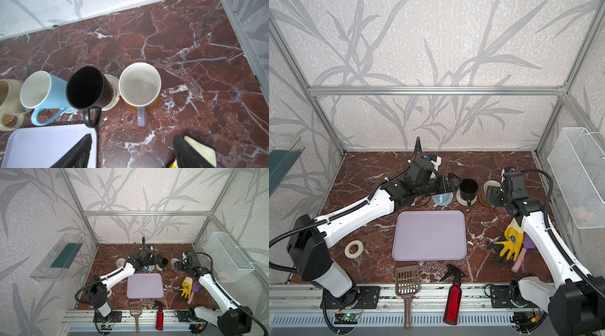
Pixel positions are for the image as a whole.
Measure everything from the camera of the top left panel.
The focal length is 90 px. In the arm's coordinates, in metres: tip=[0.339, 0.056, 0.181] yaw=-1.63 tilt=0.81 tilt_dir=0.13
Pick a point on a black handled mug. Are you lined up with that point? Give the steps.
Black handled mug: at (87, 87)
Going straight down, the gripper lands at: (142, 125)
Gap right in the image ≈ -0.140 m
Gap up in the image ≈ 0.092 m
Image right, in the arm's axes = (cos(yaw), sin(yaw)) = (cos(-1.63), sin(-1.63)) = (-0.059, -0.998)
Image up, in the arm's axes = (-sin(yaw), cos(yaw)) = (0.998, -0.059)
Move = gap right × image right + gap up × image up = -0.140 × (-0.059, -0.998) + 0.092 × (0.998, -0.059) = (0.100, 0.134) m
Goal = tip + move = (0.339, 0.056) + (0.100, 0.134) = (0.439, 0.190) m
Distance to move = √(0.100² + 0.134²) = 0.167 m
Lined up (within 0.02 m)? 0.167 ≥ 0.02, so no
